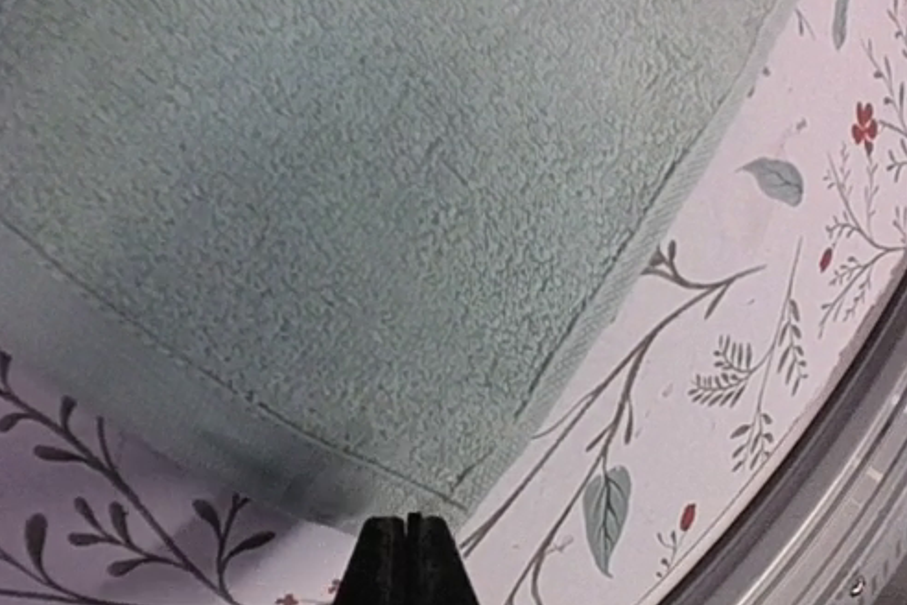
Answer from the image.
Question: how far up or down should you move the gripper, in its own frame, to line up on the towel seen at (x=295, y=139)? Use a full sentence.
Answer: The gripper's vertical error to the towel, expressed in its own frame, is 5.5cm up.

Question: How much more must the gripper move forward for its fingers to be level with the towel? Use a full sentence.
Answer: In the gripper's forward direction, the gap from the tips to the towel measures 3.7cm.

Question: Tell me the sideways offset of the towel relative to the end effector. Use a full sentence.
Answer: Centering the tool tip on the towel calls for a sideways translation of 1.8cm to the left.

